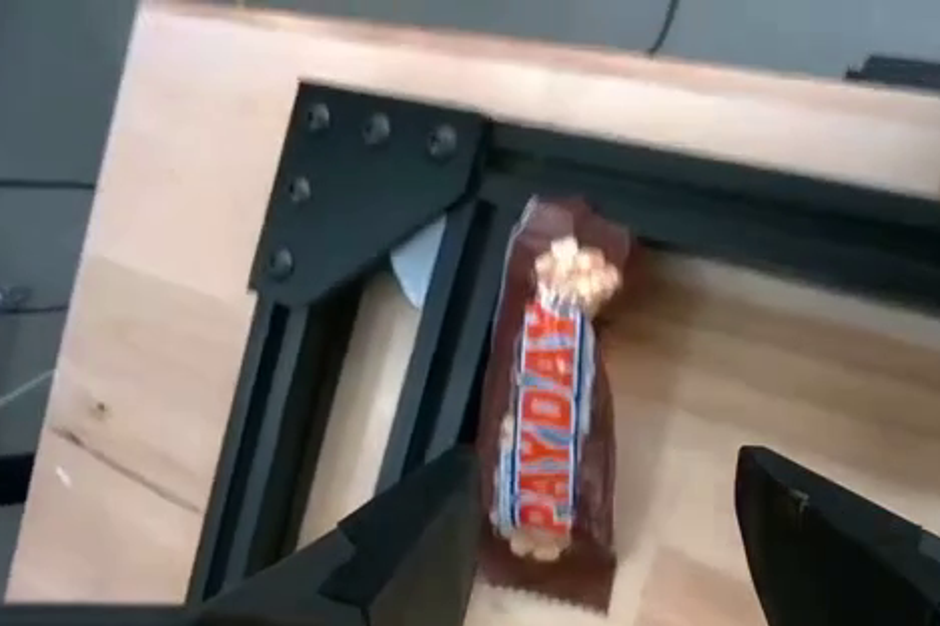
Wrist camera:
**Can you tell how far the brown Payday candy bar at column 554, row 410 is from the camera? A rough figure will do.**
approx. 14 cm

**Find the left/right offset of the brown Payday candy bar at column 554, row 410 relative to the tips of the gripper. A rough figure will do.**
1 cm to the left

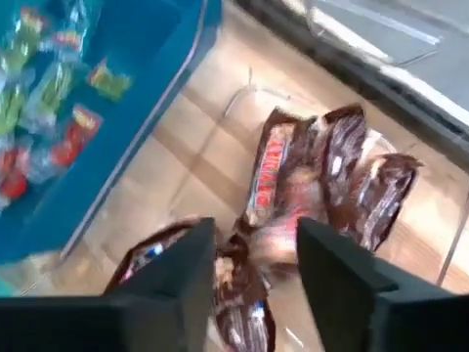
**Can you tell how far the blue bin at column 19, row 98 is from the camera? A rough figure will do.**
approx. 26 cm

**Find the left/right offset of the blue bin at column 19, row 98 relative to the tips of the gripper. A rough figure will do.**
19 cm to the left

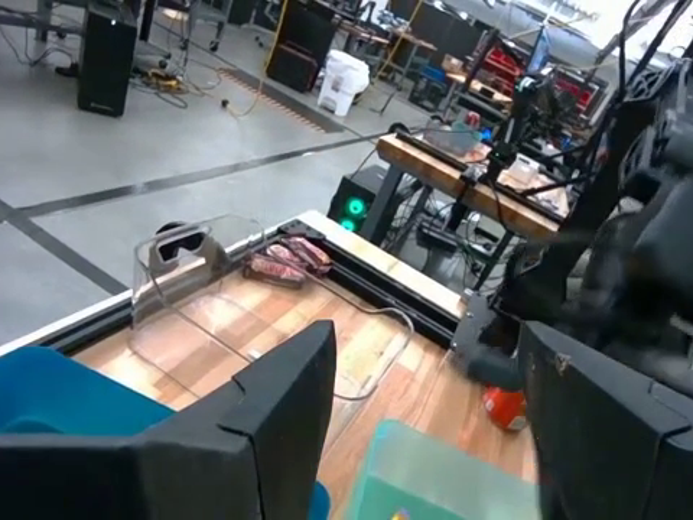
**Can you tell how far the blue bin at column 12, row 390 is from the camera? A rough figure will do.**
approx. 34 cm

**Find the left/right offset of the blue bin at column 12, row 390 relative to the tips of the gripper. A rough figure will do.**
29 cm to the left

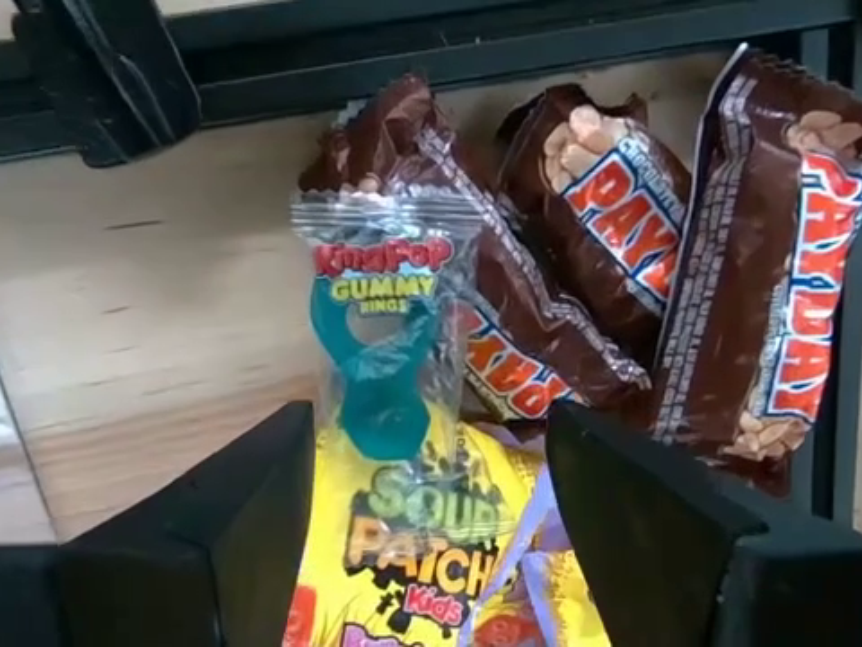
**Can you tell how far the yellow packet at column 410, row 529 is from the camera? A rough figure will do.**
approx. 13 cm

